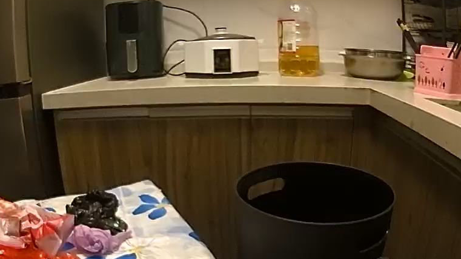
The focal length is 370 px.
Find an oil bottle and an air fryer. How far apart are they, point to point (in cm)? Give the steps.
Oil bottle: at (299, 32), depth: about 125.8 cm
Air fryer: at (134, 39), depth: about 127.3 cm
Difference across the image: about 60.0 cm
Depth difference = 127.3 - 125.8 = 1.5 cm
Distance = sqrt(difference across the image^2 + depth difference^2) = sqrt(60.0^2 + 1.5^2) = 60.0 cm
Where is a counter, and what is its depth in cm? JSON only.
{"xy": [219, 87], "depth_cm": 100.0}
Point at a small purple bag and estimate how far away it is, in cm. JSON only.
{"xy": [97, 240], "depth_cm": 46.2}
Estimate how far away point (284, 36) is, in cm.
127.1
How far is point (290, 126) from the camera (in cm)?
103.0
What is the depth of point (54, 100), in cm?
104.8
